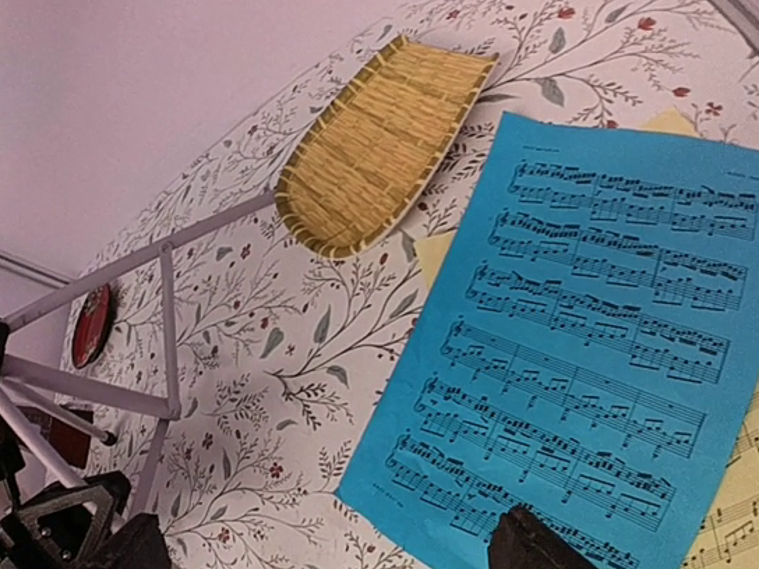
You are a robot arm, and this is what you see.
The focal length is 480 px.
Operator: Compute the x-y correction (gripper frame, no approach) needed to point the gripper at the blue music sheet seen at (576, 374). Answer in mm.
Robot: Right by 138 millimeters, then down by 51 millimeters
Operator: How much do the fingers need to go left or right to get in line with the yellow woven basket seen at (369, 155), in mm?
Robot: Right by 41 millimeters
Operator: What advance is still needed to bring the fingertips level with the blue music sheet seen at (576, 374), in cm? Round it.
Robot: 13 centimeters
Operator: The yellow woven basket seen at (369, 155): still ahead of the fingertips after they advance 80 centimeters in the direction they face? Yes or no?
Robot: No
